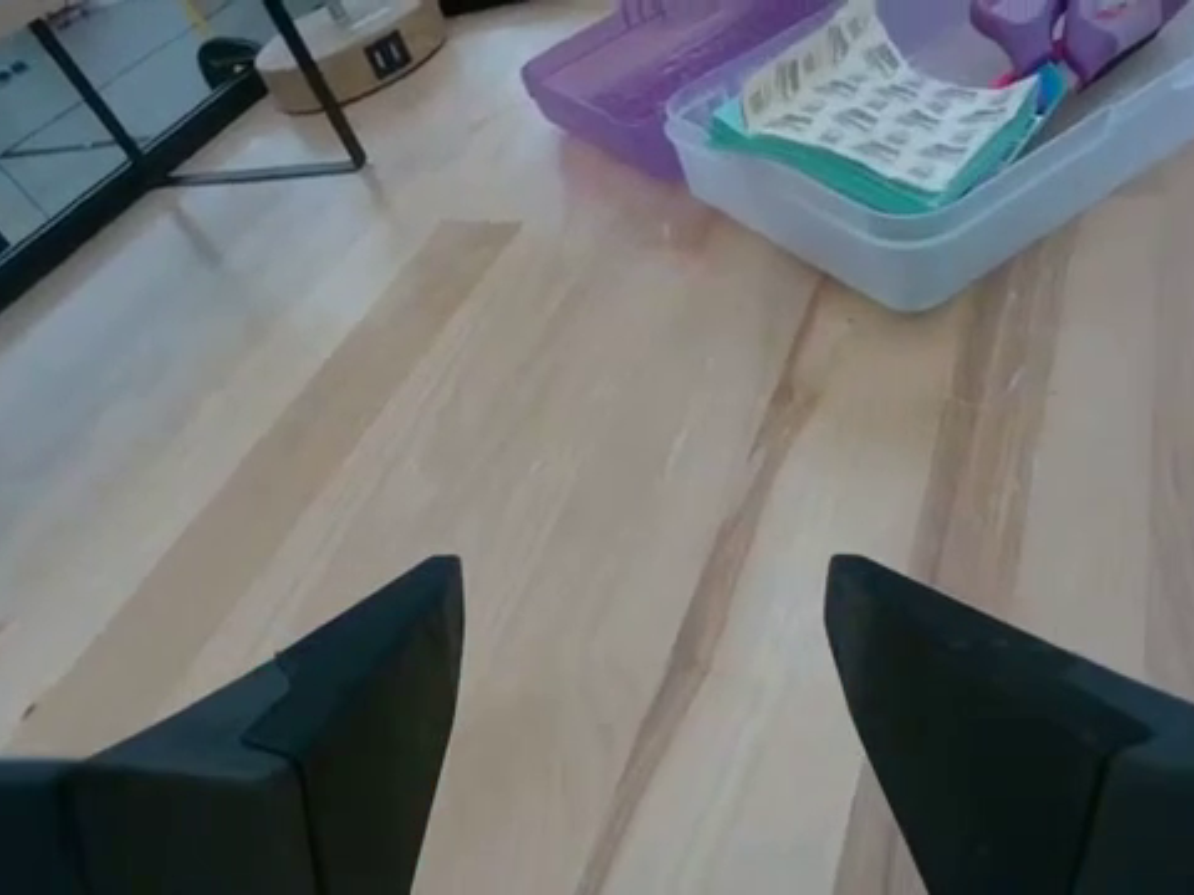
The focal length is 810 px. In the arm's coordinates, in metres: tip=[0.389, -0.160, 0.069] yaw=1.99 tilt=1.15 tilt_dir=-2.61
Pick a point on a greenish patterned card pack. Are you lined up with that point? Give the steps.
Greenish patterned card pack: pixel (881, 113)
Where the gripper would land if it went straight down: (726, 808)
Offset right in the picture ≈ 0.082 m
Offset up in the picture ≈ 0.193 m
Picture right, in the arm's axes = (cos(yaw), sin(yaw)) = (cos(1.99), sin(1.99)) = (-0.407, 0.913)
Picture up, in the arm's axes = (-sin(yaw), cos(yaw)) = (-0.913, -0.407)
Move = offset right × picture right + offset up × picture up = 0.082 × (-0.407, 0.913) + 0.193 × (-0.913, -0.407) = (-0.210, -0.004) m
Goal = tip + move = (0.389, -0.160) + (-0.210, -0.004) = (0.179, -0.164) m
Length of the move = √((-0.210)² + (-0.004)²) = 0.210 m
Lined up (within 0.02 m)? 0.210 ≥ 0.02, so no
